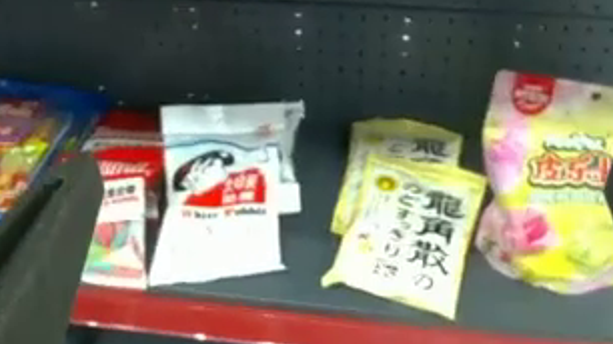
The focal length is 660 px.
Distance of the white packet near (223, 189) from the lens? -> 28.2 in.
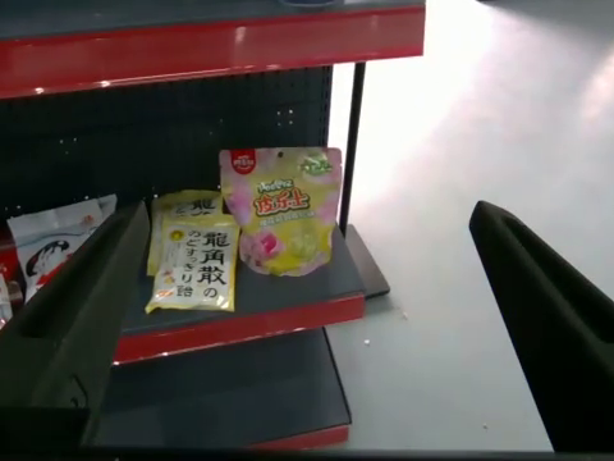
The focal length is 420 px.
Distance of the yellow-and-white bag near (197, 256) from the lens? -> 26.6 in.
